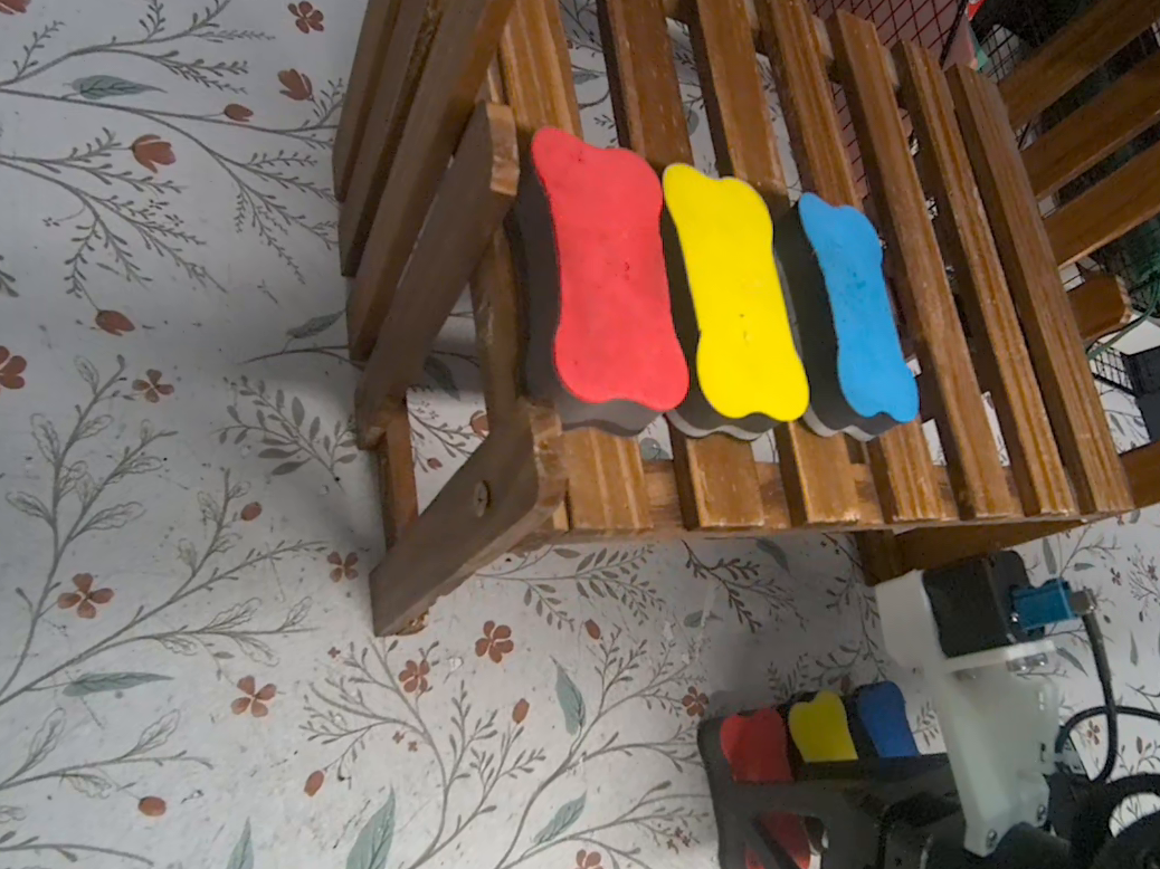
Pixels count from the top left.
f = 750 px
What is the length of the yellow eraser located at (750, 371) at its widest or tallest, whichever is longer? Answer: 6.6 cm
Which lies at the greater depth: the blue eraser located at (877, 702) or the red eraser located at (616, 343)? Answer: the blue eraser
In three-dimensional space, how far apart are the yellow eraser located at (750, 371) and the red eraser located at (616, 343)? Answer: 4.1 cm
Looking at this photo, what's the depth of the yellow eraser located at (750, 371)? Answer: 19.8 cm
